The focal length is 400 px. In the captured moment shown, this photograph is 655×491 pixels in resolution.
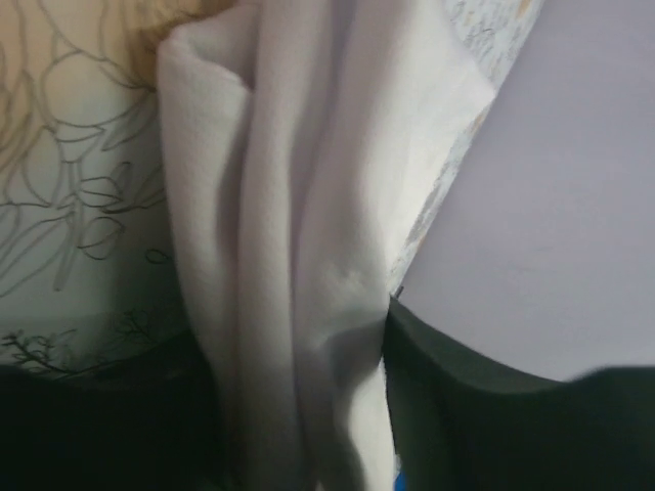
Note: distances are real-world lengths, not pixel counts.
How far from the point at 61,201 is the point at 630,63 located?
77.3 centimetres

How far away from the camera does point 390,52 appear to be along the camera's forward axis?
82 mm

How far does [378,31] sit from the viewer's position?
8.1 cm

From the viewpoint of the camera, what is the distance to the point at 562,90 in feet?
2.06

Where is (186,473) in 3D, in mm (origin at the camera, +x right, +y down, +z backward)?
(-24, 41, -73)

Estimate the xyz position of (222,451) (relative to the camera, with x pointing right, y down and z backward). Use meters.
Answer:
(-0.023, 0.048, -0.094)

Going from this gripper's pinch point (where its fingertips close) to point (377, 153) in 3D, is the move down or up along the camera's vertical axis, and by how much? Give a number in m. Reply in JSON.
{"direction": "up", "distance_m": 0.038}

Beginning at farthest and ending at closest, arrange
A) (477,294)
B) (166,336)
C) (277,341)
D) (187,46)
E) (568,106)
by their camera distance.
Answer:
(477,294) > (568,106) > (166,336) > (277,341) > (187,46)

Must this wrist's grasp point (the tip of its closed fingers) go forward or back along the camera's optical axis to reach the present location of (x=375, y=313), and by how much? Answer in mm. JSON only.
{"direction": "back", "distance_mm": 50}

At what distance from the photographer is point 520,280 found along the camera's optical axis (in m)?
0.73

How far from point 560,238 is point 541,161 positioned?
138mm

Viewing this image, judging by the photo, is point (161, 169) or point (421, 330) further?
point (421, 330)

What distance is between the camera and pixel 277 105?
0.257 ft

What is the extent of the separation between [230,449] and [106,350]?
3.8cm

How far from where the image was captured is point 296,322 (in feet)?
0.30

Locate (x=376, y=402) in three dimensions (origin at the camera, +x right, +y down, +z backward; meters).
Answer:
(0.016, 0.043, -0.113)

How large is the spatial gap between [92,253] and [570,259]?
2.549ft

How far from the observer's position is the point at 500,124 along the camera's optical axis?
0.67 metres

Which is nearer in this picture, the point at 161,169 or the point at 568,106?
the point at 161,169

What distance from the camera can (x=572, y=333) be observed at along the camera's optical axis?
2.358ft

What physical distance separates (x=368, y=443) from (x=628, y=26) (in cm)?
74.3

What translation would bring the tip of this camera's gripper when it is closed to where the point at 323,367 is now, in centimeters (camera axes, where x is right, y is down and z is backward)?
(0.2, 1.0, 5.4)

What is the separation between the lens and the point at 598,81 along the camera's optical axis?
0.61 m

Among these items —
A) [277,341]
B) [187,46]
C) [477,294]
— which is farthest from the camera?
[477,294]

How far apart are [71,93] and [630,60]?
769 millimetres

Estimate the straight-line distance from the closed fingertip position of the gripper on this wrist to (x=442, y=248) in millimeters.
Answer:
669

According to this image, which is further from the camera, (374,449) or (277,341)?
(374,449)
